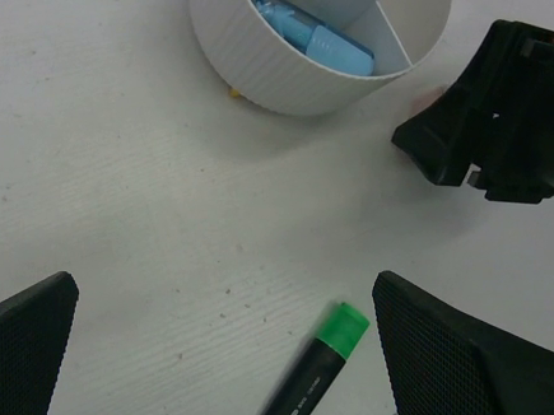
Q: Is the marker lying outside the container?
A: Yes, on the table.
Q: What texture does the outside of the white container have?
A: Vertical ribs
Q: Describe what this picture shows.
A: A pale tabletop with a black marker with a green cap, a white ribbed container holding something blue, and black gripper parts at the edges.
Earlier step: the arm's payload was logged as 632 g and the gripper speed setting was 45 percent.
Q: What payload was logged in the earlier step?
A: 632 g
Q: The organiser seen at <277, 66> and the spot at pixel <437, 129>: how much farther off is the second one?
A: 2.7 in
